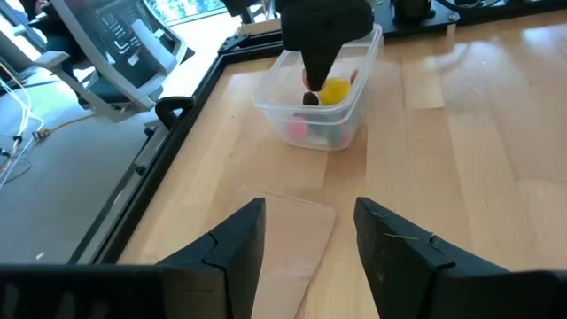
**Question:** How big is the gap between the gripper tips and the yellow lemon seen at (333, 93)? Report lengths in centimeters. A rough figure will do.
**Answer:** ~28 centimeters

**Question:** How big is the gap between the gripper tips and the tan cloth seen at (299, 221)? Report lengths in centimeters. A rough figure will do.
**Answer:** ~19 centimeters

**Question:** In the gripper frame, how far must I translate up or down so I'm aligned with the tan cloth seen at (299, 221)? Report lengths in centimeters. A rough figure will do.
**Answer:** down by 10 centimeters

